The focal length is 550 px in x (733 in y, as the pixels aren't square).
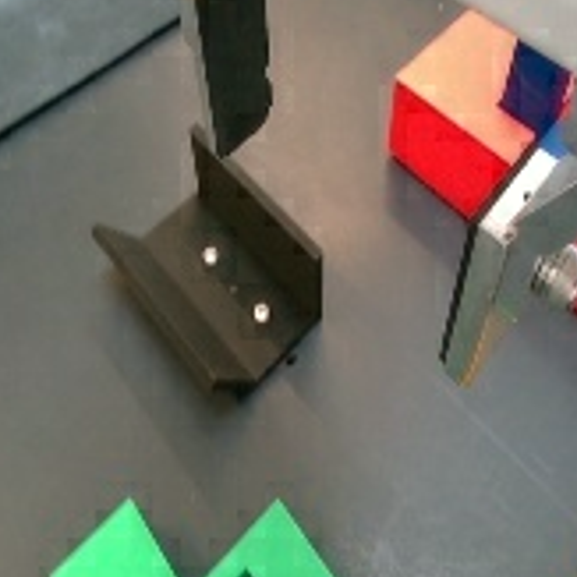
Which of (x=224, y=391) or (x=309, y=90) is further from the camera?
(x=309, y=90)

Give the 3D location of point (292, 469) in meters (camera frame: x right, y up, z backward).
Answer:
(0.002, -0.077, -0.308)

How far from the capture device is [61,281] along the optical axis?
0.379m

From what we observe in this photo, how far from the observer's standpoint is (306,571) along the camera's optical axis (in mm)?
252

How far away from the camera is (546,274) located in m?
0.115

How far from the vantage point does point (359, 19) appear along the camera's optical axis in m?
0.511

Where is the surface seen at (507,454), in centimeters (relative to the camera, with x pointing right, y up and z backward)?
(12.6, -7.2, -30.7)

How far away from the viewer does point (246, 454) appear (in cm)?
31.4

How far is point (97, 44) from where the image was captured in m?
0.482

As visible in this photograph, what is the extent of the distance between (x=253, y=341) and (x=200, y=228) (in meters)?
0.083

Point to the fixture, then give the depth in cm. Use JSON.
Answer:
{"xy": [224, 277], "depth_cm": 36.8}

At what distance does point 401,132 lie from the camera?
1.327 feet

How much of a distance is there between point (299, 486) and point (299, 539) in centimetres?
4.5

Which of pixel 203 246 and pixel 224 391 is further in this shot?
pixel 203 246

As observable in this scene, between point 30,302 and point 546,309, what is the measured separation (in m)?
0.340

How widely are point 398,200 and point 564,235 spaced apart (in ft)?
1.003

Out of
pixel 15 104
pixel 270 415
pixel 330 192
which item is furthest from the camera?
pixel 15 104

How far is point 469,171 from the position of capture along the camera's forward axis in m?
0.372
